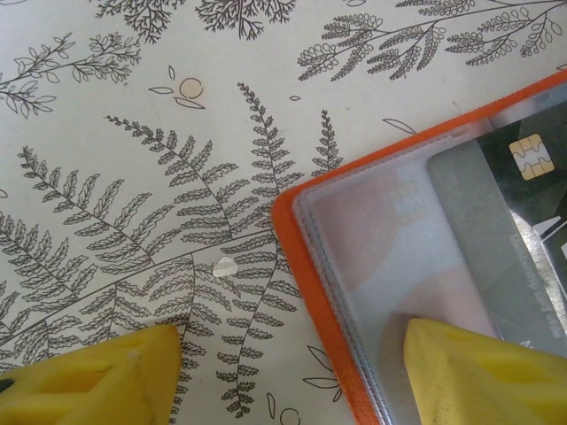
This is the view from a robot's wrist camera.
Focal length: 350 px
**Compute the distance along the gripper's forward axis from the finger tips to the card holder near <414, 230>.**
1.7 cm.

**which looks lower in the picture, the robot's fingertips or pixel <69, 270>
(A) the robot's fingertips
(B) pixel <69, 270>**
(A) the robot's fingertips

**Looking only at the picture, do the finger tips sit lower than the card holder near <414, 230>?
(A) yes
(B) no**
(A) yes

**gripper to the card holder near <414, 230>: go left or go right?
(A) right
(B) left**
(A) right

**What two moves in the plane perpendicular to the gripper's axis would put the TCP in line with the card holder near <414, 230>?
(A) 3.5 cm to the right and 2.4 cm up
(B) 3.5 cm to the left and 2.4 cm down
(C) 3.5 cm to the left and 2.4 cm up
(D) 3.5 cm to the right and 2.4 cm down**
(A) 3.5 cm to the right and 2.4 cm up

